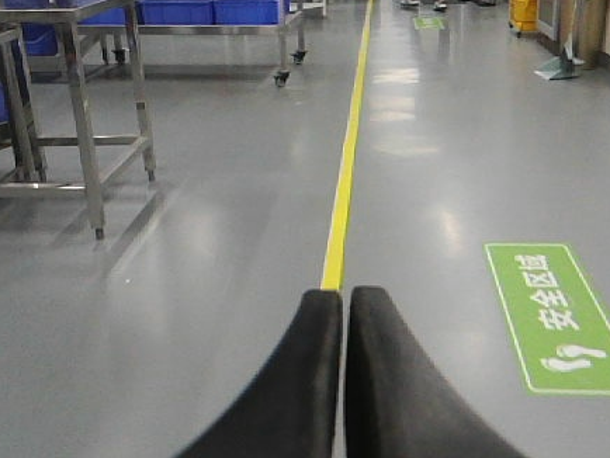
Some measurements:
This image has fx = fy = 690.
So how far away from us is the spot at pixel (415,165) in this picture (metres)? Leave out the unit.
2.95

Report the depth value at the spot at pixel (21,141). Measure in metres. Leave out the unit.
2.87

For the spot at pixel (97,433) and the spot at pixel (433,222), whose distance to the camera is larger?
spot at pixel (433,222)

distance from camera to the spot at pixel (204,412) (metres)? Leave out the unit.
1.52

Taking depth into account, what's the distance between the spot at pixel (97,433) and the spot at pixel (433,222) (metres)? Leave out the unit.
1.35

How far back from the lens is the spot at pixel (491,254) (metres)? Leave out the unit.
2.19

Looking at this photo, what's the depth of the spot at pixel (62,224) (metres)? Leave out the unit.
2.55

